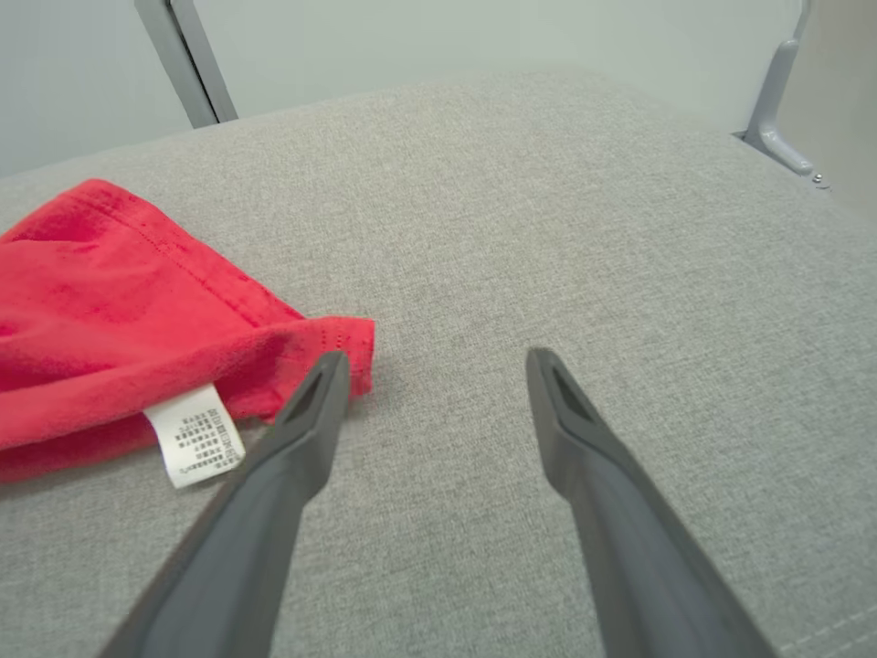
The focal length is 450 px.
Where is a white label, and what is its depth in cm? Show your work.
Pixel: (195, 430)
Endpoints: (180, 396), (211, 476)
Span in the image = √((211 - 180)² + (476 - 396)²) = 86 px
Actual span ≈ 3.1 cm
Depth = focal length · actual span / span in the image = 450 · 3.1 / 86 = 16.2 cm
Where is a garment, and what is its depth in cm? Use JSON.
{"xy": [5, 368], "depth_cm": 17.5}
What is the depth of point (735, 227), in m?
0.227
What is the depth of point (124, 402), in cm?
15.6
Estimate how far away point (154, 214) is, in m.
0.243
